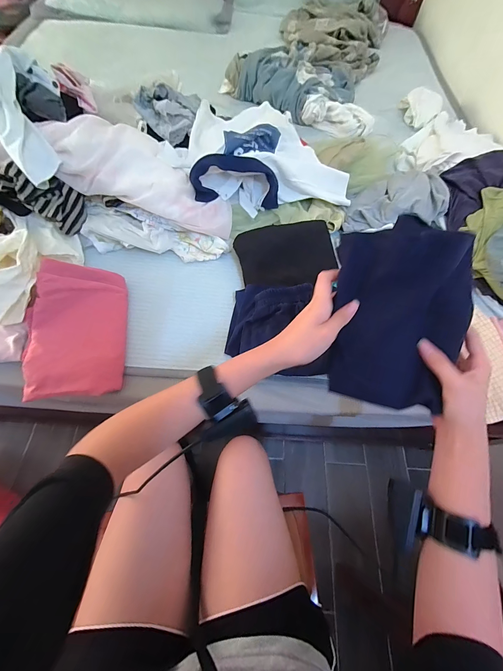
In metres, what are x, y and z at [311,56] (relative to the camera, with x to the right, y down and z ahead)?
(0.228, -1.055, 1.036)

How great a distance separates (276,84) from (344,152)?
0.39 m

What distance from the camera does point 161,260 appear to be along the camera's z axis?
0.63 meters

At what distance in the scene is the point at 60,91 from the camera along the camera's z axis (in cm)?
65.2

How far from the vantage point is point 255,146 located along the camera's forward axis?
682 millimetres

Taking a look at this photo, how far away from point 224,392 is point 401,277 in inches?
9.38

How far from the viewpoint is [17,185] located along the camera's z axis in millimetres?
549

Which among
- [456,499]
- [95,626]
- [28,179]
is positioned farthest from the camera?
[28,179]

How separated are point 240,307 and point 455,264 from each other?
0.37 metres

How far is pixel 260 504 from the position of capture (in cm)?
48.8

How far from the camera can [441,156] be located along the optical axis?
729 millimetres

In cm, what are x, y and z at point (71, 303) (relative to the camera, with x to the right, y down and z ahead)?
(-34.3, -6.2, 52.2)

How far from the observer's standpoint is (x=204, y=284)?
0.62m

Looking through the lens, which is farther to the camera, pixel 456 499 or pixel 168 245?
pixel 168 245

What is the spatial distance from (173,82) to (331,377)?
97.3cm

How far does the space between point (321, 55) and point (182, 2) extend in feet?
2.43

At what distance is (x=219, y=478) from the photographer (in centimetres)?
51.2

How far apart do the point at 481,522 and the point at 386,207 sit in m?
0.64

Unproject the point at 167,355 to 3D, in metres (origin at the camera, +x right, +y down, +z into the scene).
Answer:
(-0.171, 0.042, 0.558)

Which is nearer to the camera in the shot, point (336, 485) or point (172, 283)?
point (172, 283)

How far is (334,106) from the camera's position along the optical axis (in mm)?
888

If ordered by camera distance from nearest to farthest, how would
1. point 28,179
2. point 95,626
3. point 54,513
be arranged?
point 54,513 < point 95,626 < point 28,179

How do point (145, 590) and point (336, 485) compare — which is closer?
point (145, 590)
